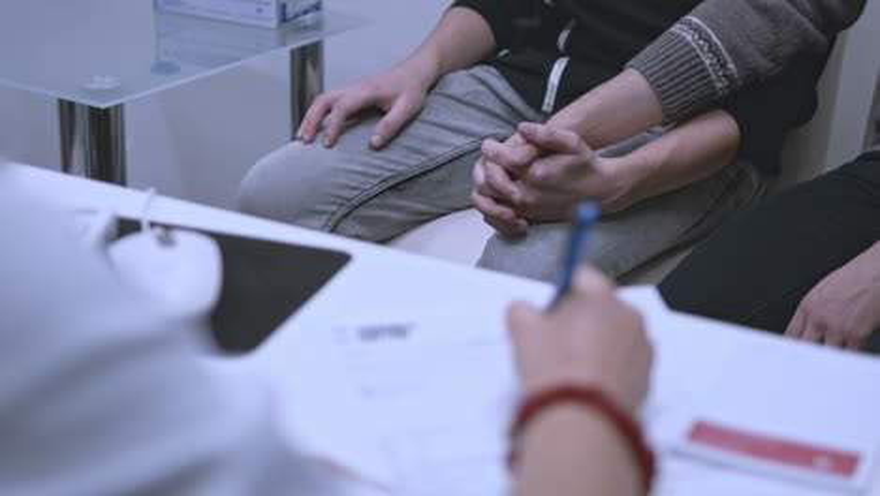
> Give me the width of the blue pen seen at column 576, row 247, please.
1.2 centimeters
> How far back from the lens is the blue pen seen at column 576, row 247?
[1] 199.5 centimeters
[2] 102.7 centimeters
2
